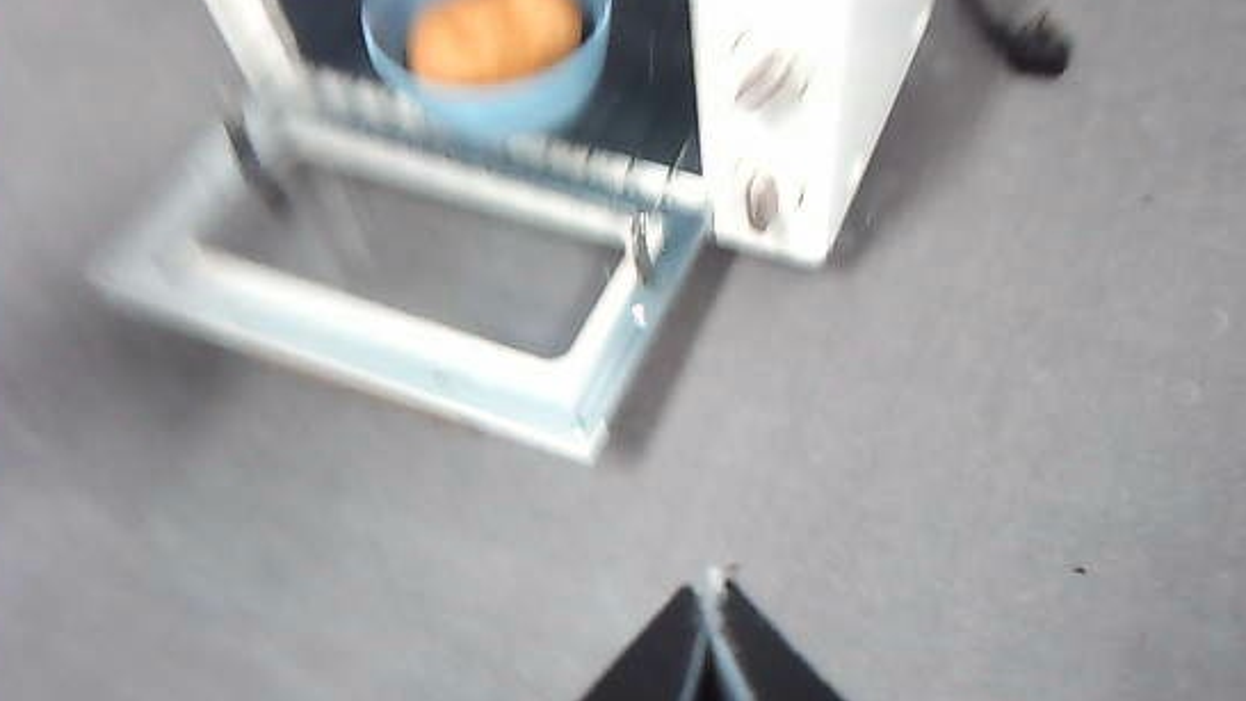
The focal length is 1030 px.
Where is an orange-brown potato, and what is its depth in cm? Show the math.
Pixel: (512, 23)
Endpoints: (408, 56), (578, 4)
Size in the image = √((578 - 408)² + (56 - 4)²) = 178 px
Actual size ≈ 9.2 cm
Depth = focal length · actual size / size in the image = 1030 · 9.2 / 178 = 53.2 cm
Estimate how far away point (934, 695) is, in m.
0.467
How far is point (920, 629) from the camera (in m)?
0.483
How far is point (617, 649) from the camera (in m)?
0.484
